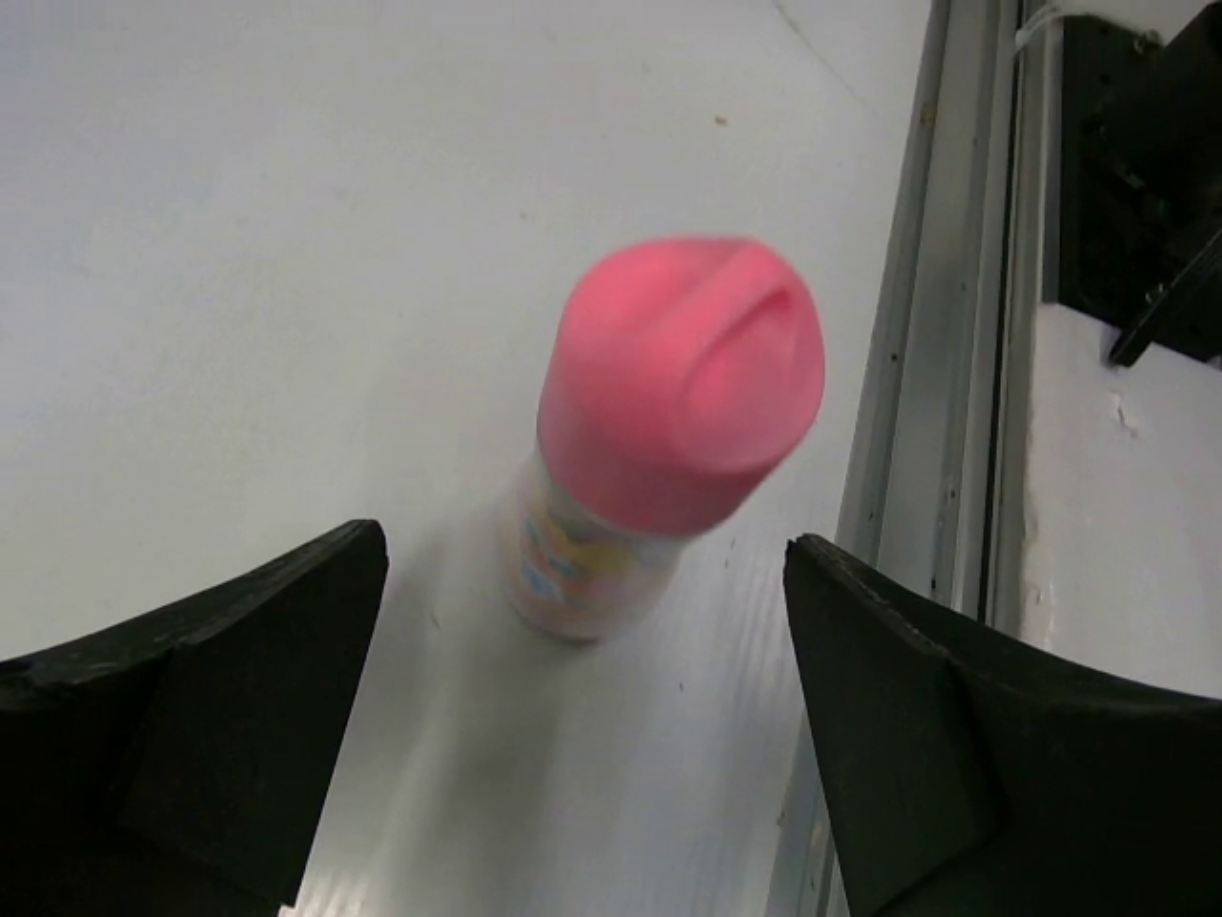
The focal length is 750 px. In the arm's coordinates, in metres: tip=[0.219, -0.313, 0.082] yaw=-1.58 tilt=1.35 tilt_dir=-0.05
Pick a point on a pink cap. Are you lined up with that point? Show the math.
Pink cap: at (684, 373)
Going straight down, the gripper lands at: (580, 549)
Offset right in the image ≈ 0.005 m
Offset up in the image ≈ 0.006 m
Image right, in the arm's axes = (cos(yaw), sin(yaw)) = (cos(-1.58), sin(-1.58)) = (-0.009, -1.000)
Image up, in the arm's axes = (-sin(yaw), cos(yaw)) = (1.000, -0.009)
Move = offset right × image right + offset up × image up = 0.005 × (-0.009, -1.000) + 0.006 × (1.000, -0.009) = (0.006, -0.005) m
Goal = tip + move = (0.219, -0.313) + (0.006, -0.005) = (0.225, -0.318) m
Length of the move = √(0.006² + (-0.005)²) = 0.008 m
Lined up (within 0.02 m)? 0.008 < 0.02, so yes
